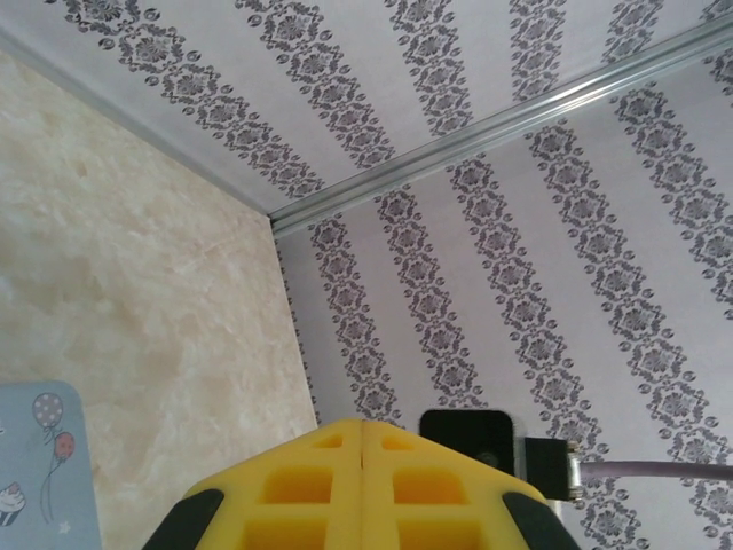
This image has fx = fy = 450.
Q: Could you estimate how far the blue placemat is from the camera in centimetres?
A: 20.6 cm
